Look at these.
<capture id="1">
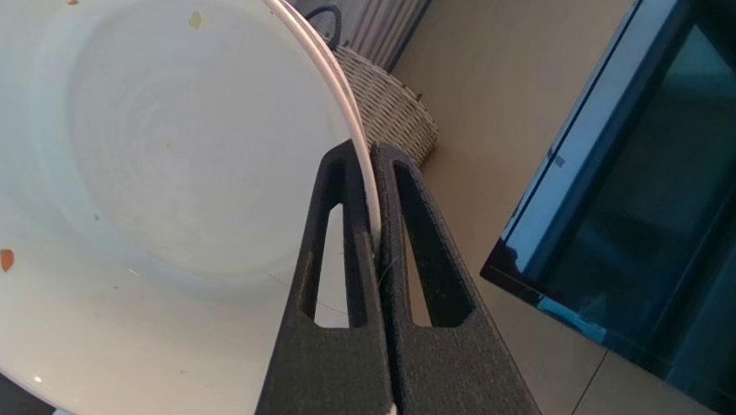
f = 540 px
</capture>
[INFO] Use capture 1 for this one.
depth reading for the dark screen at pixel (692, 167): 587 mm
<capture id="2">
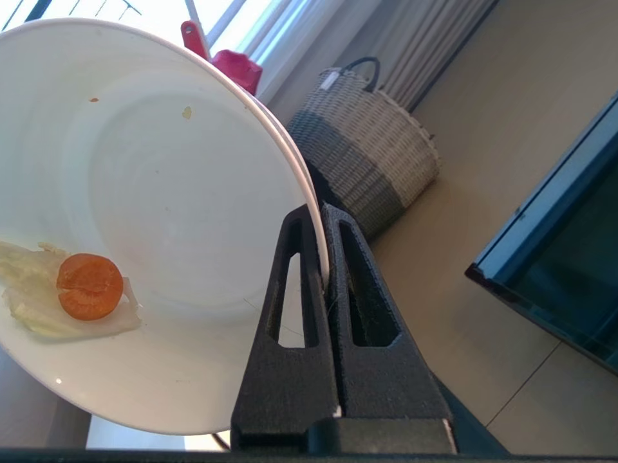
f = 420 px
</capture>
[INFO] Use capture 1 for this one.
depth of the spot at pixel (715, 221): 551 mm
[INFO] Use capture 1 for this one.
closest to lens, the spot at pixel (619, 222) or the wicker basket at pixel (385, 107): the spot at pixel (619, 222)
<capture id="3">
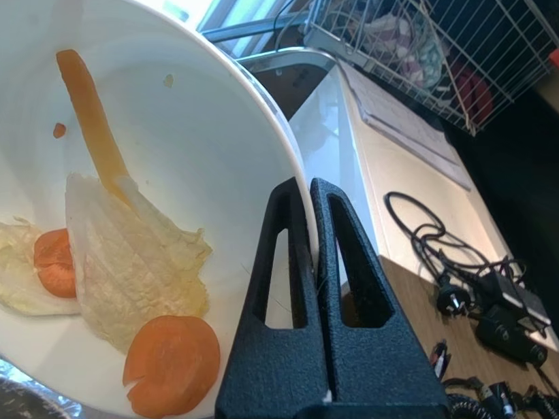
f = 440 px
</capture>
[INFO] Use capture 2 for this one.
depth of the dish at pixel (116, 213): 189 mm
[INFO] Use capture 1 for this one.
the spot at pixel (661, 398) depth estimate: 635 mm
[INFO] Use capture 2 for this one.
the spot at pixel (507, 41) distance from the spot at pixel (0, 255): 1367 mm
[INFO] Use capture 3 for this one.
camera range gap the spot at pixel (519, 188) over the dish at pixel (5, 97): 798 mm
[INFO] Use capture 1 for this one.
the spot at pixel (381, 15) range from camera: 1394 mm
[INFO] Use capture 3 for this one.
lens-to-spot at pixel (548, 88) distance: 960 mm
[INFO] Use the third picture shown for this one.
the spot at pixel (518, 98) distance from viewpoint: 997 mm
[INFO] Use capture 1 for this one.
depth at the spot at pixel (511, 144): 978 mm
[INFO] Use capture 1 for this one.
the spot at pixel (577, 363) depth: 726 mm
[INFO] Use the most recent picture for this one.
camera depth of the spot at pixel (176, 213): 191 mm
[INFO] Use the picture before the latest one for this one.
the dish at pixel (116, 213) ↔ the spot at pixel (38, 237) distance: 35 mm
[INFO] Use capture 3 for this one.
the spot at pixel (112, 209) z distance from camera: 188 mm
